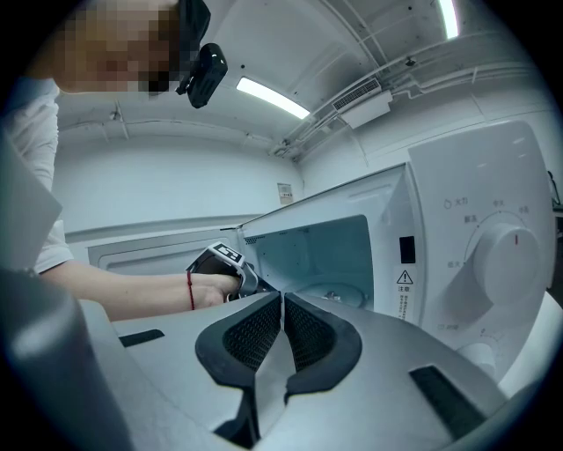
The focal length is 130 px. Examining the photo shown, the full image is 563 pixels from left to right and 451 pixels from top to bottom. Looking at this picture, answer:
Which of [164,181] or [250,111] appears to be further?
[250,111]

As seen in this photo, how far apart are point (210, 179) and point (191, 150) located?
67.1 cm

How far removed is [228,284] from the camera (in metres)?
0.181

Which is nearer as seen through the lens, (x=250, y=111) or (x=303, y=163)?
(x=250, y=111)

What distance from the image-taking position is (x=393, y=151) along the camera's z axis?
71.03 inches

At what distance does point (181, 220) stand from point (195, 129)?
161.7cm

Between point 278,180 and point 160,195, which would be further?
point 278,180

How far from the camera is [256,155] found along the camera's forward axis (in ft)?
9.050

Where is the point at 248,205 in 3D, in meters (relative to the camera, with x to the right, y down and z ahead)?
(-0.674, -0.423, 2.521)

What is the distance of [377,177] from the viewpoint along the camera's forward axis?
0.091 meters

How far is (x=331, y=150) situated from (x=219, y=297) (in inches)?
136.14

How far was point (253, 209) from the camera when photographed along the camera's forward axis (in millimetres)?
2585

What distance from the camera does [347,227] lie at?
383 mm

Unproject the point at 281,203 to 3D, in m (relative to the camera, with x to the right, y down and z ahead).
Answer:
(-0.050, -0.563, 3.035)

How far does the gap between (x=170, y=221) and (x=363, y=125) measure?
395.4 cm

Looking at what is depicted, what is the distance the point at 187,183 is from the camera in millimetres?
1856

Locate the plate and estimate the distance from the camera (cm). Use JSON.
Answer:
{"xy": [339, 296], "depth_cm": 27.4}

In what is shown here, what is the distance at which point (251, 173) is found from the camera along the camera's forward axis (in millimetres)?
2627
